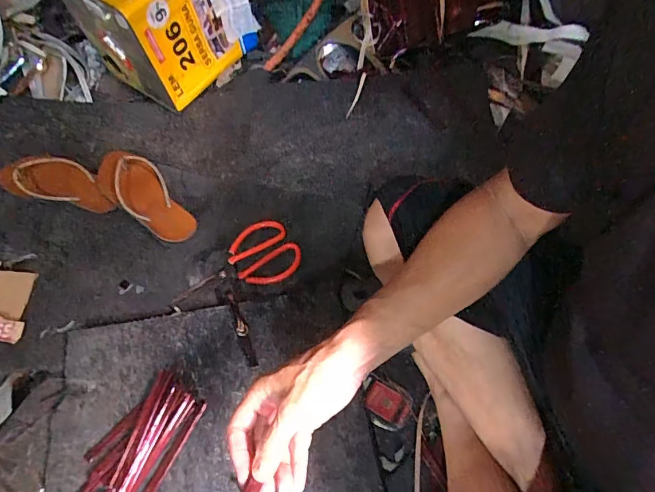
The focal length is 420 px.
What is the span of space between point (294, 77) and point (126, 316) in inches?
22.57

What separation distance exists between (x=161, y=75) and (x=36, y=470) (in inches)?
25.49

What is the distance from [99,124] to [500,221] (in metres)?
0.81

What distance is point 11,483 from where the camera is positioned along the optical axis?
555 mm

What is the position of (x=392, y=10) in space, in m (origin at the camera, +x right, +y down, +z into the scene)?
(0.146, -0.524, 0.921)

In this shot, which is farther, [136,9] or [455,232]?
[136,9]

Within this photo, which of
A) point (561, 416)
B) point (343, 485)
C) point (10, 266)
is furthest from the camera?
point (10, 266)

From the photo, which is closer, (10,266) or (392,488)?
(392,488)

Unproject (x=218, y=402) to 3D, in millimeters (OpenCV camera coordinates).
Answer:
(-148, 213, 566)

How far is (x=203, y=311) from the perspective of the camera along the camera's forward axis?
0.63 m

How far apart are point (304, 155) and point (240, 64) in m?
0.28

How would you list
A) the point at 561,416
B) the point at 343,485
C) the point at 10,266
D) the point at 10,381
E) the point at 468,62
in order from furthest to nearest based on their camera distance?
the point at 468,62 > the point at 10,266 > the point at 10,381 > the point at 343,485 > the point at 561,416

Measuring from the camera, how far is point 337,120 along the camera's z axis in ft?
2.82

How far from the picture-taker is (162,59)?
0.75 metres

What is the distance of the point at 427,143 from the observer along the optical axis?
0.80 m

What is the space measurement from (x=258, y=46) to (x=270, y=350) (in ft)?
2.23

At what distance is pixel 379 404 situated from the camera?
57.1cm

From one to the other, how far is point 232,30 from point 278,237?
0.46 meters

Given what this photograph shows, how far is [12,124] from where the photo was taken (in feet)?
2.73

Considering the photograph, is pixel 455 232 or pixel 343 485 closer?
pixel 455 232

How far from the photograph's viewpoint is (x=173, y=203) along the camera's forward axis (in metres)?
0.74

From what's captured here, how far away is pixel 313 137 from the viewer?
83.8cm

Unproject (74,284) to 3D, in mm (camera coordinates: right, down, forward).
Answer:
(-416, 63, 688)
